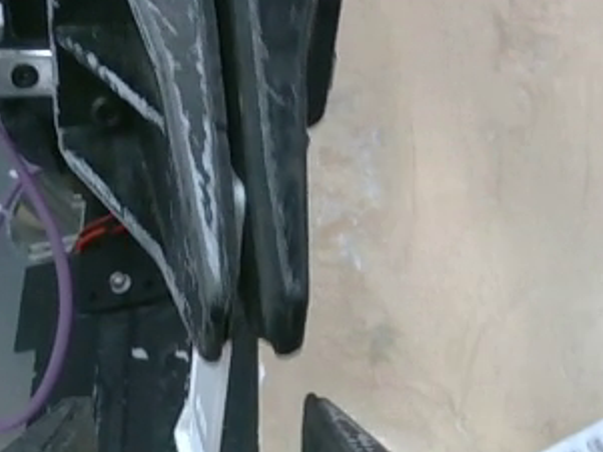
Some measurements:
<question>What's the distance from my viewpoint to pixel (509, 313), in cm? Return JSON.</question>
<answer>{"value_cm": 40.8}</answer>
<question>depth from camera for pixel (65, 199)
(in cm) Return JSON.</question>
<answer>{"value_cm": 52.5}</answer>
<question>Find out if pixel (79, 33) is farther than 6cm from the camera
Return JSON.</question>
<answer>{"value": true}</answer>
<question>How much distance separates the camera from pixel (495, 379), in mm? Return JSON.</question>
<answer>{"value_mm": 392}</answer>
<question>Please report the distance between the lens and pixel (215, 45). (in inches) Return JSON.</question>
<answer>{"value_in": 4.7}</answer>
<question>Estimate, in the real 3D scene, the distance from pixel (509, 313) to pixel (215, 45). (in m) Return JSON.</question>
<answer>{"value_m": 0.320}</answer>
